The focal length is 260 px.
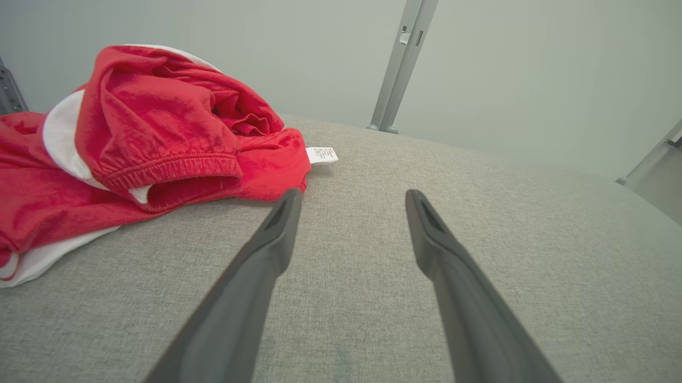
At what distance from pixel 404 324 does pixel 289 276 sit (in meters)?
0.089

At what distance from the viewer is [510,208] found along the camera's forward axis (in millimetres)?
319

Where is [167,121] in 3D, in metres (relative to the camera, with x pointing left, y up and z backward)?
(0.124, 0.043, -0.181)

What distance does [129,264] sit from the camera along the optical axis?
0.173m

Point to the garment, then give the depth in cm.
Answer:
[148, 138], 16.9 cm

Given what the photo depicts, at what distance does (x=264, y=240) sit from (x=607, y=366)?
0.288m

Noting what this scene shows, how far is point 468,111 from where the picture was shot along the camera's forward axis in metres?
0.757

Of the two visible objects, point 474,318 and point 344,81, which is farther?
point 344,81

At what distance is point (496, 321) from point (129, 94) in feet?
0.746

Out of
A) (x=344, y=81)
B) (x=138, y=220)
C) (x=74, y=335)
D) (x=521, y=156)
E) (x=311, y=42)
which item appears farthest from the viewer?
(x=521, y=156)

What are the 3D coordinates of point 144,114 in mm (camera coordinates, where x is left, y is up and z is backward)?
(136, 47, -174)

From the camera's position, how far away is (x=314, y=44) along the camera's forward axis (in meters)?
0.624

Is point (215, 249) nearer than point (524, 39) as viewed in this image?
Yes

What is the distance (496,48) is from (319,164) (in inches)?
25.55

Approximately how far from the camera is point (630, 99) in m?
0.738

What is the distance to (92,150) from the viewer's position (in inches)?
6.18

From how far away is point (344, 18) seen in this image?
59.2 cm

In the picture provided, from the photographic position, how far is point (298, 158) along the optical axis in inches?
10.44
